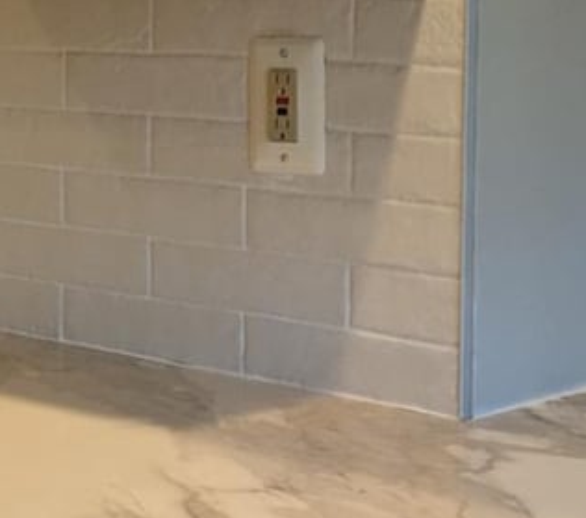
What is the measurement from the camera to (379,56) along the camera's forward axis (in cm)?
142

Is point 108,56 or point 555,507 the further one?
point 108,56

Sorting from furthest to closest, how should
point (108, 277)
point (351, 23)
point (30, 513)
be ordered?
point (108, 277), point (351, 23), point (30, 513)

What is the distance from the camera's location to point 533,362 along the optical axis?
57.4 inches

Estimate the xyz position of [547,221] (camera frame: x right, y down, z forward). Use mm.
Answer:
(230, -33, 1452)

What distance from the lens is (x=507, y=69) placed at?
139 cm

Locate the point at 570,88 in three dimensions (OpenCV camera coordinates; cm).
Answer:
(25, -15, 146)

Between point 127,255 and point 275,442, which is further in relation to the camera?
point 127,255

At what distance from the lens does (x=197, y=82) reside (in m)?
1.58

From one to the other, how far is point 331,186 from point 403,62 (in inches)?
5.6

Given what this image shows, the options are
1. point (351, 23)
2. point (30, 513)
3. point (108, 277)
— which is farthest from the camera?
point (108, 277)

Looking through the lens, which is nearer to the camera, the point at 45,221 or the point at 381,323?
the point at 381,323

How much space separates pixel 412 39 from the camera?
1.39 meters

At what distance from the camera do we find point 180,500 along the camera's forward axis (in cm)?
118

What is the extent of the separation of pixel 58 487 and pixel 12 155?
649 mm

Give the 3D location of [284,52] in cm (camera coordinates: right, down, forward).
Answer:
(-1, -19, 148)

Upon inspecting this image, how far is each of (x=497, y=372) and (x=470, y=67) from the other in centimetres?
27

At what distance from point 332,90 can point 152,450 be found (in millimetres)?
369

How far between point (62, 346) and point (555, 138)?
60 cm

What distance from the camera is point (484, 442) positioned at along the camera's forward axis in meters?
1.33

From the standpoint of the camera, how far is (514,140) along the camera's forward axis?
4.61 ft

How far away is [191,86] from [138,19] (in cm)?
10

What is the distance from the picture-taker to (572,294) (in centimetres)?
149
